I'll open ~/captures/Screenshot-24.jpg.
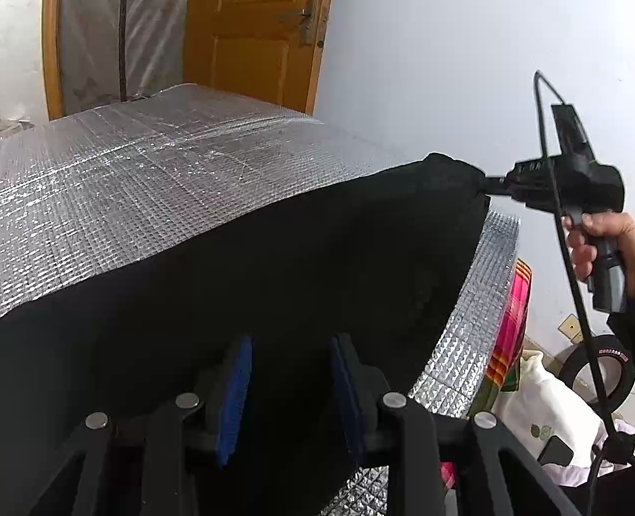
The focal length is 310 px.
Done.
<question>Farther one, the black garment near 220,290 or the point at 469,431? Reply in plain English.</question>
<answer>My answer is the black garment near 220,290.</answer>
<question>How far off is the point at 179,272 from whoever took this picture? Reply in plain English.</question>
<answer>The depth is 153mm.</answer>
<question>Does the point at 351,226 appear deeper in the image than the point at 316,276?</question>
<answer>Yes</answer>
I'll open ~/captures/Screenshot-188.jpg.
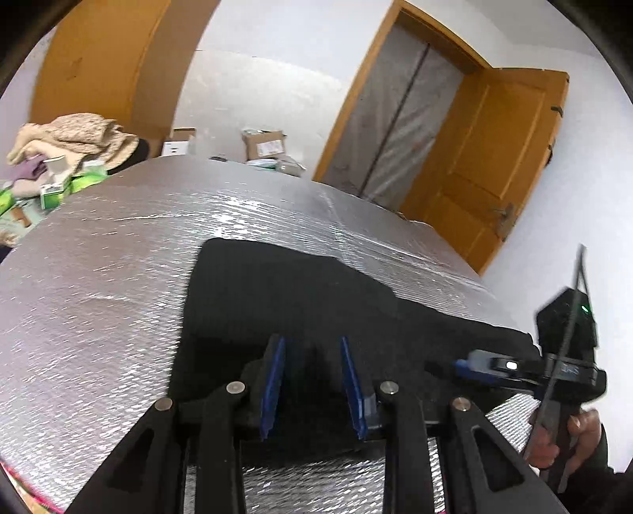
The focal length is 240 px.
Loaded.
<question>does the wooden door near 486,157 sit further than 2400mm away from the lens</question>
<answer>No</answer>
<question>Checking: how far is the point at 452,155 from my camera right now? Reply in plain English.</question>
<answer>Somewhere near 1318mm.</answer>
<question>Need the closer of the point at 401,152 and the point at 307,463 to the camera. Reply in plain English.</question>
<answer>The point at 307,463, it seems.</answer>
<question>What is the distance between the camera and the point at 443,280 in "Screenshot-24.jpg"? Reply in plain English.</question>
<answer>The point at 443,280 in "Screenshot-24.jpg" sits about 200mm away.</answer>
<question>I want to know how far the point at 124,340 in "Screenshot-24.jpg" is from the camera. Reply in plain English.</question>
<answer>Looks like 117mm.</answer>
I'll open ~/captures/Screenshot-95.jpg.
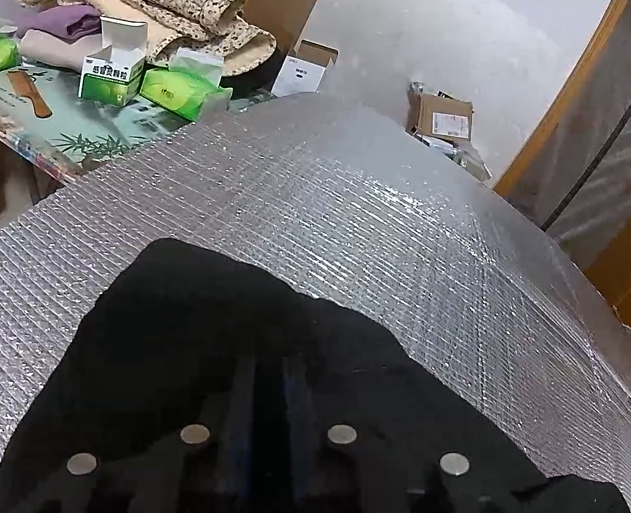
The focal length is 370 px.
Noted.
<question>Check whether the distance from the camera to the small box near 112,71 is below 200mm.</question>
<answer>No</answer>
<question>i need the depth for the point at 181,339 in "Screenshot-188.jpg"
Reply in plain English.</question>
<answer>Maybe 156mm.</answer>
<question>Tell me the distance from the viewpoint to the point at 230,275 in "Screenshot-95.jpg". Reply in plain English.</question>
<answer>The point at 230,275 in "Screenshot-95.jpg" sits about 169mm away.</answer>
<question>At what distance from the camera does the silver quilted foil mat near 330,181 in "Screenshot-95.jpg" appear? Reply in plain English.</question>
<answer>I'd estimate 300mm.</answer>
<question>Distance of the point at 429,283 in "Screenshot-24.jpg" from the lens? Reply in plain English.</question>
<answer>Close to 194mm.</answer>
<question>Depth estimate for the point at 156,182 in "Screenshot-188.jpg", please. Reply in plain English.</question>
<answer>347mm, roughly.</answer>
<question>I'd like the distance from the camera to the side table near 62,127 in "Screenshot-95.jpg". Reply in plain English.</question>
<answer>The side table near 62,127 in "Screenshot-95.jpg" sits about 391mm away.</answer>
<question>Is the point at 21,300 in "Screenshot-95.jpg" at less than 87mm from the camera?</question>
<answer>No</answer>
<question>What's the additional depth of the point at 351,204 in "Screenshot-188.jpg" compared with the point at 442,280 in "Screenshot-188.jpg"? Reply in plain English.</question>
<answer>About 173mm.</answer>
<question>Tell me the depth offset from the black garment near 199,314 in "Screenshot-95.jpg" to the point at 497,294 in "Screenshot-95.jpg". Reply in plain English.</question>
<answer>Roughly 156mm farther from the camera.</answer>
